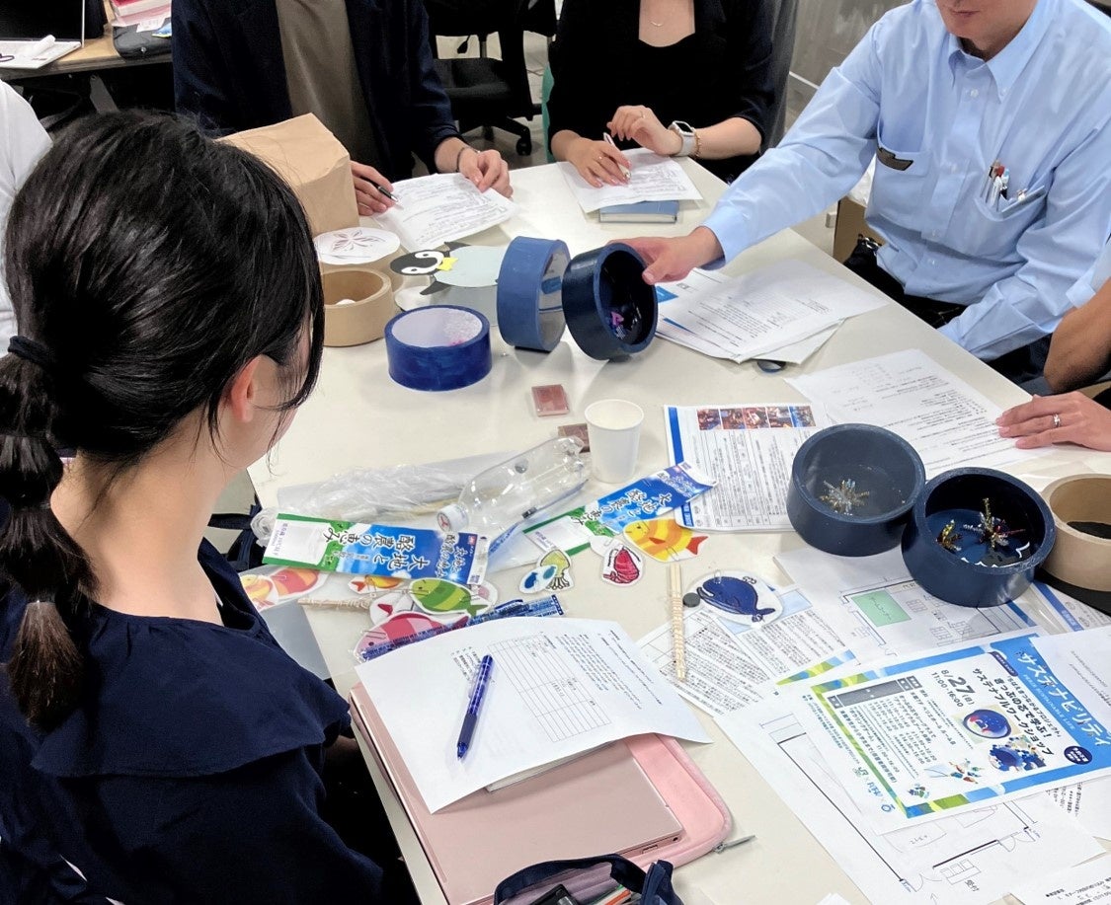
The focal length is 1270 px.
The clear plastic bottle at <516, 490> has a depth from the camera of 60.2 inches.
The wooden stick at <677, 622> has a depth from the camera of 53.2 inches.
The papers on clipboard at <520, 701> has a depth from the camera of 49.2 inches.
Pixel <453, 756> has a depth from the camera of 47.6 inches.
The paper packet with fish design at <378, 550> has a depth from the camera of 56.4 inches.
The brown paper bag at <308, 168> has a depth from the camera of 73.9 inches.
